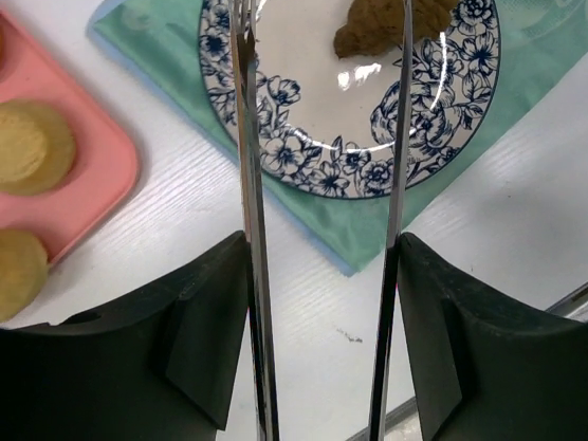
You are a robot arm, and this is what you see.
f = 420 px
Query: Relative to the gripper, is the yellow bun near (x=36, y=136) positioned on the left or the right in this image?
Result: Left.
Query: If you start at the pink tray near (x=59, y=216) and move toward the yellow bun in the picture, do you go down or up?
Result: Up.
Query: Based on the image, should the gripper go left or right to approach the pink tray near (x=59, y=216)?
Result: Left.
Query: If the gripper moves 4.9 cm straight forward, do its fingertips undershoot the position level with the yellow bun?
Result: Yes.
